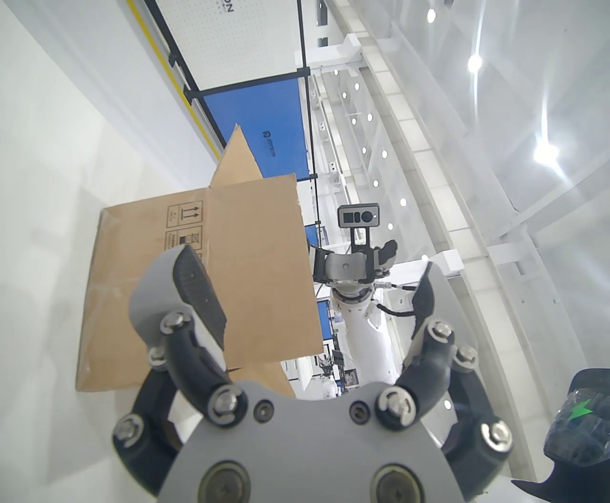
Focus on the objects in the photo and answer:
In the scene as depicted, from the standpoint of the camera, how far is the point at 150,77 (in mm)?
1532

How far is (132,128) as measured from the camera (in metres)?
1.29

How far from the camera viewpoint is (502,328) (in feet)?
13.85

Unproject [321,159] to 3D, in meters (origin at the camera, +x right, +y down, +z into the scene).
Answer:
(0.352, -3.020, 7.442)

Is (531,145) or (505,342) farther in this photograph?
(505,342)

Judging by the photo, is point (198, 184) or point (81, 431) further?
point (198, 184)

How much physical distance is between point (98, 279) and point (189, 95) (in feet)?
8.05

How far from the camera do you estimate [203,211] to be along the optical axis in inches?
11.73

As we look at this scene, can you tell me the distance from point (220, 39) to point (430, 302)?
2.45m

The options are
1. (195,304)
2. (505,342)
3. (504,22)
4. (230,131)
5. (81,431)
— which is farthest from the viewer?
(505,342)

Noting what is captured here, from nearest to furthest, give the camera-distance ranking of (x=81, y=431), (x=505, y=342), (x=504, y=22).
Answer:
(x=81, y=431) < (x=504, y=22) < (x=505, y=342)

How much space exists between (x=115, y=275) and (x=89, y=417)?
16.7cm

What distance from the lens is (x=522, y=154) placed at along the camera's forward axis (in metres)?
3.50

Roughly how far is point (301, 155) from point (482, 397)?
310.7 cm

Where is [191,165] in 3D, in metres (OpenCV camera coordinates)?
(-1.065, -0.764, 1.984)

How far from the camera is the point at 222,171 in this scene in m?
0.33

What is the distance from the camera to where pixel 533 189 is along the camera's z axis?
11.411 ft

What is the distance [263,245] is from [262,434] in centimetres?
23.3

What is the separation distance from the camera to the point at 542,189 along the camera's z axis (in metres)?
3.35

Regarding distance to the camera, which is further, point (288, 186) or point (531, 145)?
point (531, 145)

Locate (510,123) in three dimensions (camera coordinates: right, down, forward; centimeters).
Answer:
(331.7, -214.0, 355.7)

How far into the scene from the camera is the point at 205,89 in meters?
2.01

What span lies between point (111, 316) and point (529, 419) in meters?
6.29
